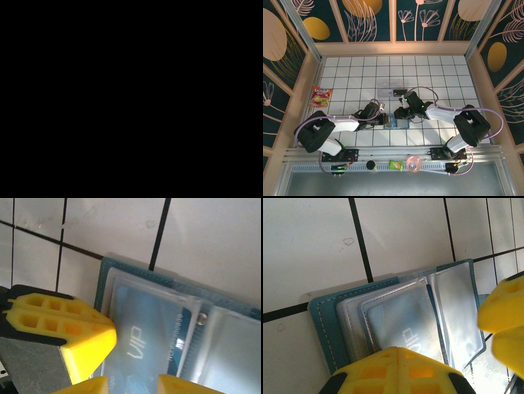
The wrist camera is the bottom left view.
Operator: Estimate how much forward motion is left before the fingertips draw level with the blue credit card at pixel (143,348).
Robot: 0.043 m.
